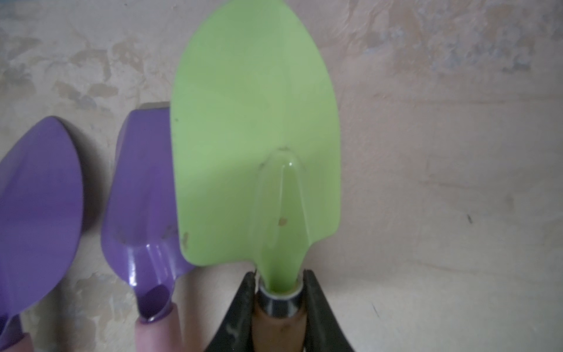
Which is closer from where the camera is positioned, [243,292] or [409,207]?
[243,292]

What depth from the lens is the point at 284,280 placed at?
0.078 metres

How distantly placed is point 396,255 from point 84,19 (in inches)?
9.51

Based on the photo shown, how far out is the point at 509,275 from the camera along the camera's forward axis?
11.0cm

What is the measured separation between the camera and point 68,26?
0.429ft

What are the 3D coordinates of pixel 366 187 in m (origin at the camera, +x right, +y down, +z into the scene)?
(0.052, 0.007, 0.116)

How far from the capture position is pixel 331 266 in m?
0.112

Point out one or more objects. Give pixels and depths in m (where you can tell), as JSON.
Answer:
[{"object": "sandy table", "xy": [442, 183], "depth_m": 0.115}, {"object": "light green shovel", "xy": [256, 137]}]

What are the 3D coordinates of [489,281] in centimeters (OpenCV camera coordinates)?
(11.8, 5.5, 11.0)

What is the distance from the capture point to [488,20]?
0.403 feet

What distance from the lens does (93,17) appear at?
0.131 meters

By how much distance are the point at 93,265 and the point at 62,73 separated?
0.383 feet

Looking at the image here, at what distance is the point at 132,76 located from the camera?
4.97 inches

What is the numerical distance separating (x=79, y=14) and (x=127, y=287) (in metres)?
0.169

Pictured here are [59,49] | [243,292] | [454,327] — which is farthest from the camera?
[59,49]

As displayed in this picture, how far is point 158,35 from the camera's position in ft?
0.421

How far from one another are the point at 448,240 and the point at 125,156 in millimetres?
185

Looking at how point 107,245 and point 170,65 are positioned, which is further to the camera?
point 170,65
